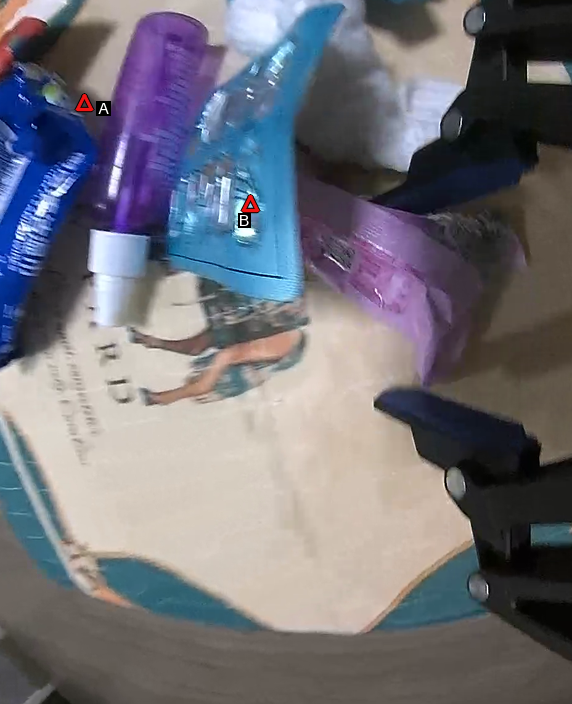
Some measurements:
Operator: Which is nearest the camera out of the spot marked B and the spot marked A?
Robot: The spot marked B.
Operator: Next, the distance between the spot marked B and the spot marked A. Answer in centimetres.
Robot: Approx. 14.5 cm.
